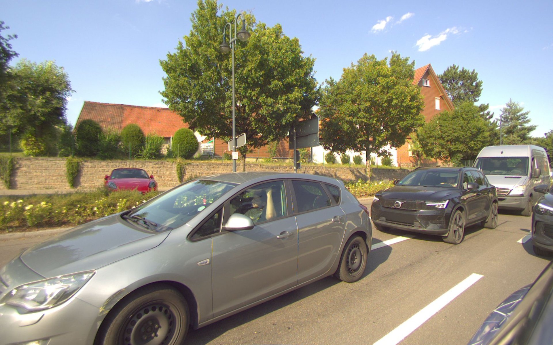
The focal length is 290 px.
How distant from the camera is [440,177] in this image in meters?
8.59

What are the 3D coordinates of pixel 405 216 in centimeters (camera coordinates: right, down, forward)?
(286, 97, 614)

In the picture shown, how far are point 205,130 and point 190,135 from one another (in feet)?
32.5

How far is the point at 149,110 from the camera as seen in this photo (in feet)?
138

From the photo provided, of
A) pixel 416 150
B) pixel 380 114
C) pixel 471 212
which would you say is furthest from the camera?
pixel 416 150

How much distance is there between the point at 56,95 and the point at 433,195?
2267 cm

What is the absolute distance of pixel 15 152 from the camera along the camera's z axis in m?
19.5

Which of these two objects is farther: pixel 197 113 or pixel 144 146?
pixel 144 146

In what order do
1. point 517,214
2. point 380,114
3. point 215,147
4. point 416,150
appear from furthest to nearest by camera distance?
point 416,150 > point 215,147 > point 380,114 > point 517,214

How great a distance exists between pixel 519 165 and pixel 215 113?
1272 cm

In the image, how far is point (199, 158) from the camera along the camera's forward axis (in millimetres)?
24580

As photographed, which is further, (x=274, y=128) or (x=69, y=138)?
(x=69, y=138)

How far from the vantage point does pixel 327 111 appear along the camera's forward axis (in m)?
18.3

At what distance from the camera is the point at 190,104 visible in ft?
40.5

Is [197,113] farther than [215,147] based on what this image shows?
No

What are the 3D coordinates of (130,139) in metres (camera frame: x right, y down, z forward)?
(-10.50, -2.13, 21.01)

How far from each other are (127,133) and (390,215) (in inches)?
790

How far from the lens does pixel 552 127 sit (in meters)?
38.2

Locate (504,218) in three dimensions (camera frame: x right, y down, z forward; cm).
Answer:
(755, 153, 931)

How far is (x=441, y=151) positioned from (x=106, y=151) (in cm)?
2633

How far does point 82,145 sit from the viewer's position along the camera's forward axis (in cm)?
1977

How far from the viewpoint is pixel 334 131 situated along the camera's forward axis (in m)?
18.2

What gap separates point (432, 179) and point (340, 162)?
23.4 m
